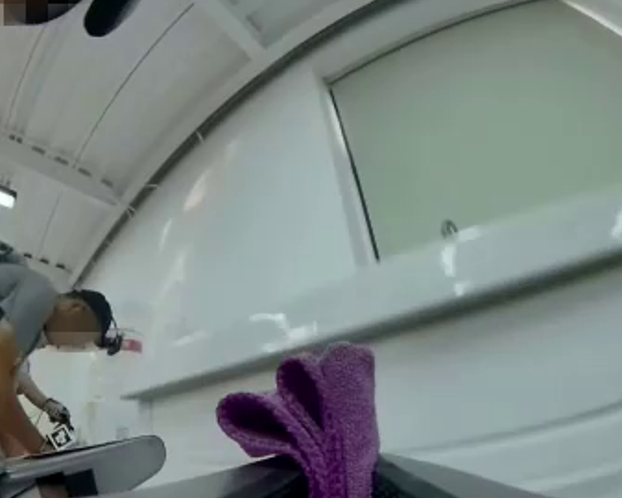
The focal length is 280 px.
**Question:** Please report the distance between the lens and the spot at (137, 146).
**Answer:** Depth: 2.303m.

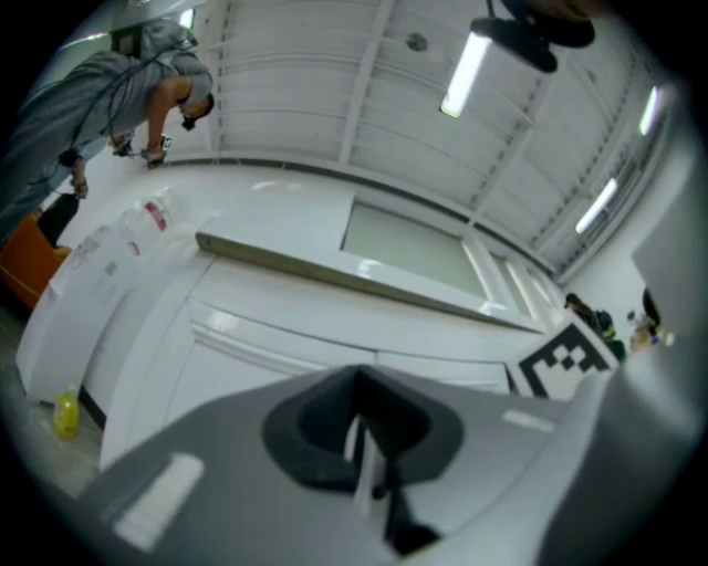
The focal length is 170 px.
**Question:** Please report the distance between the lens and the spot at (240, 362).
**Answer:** Depth: 0.171m.

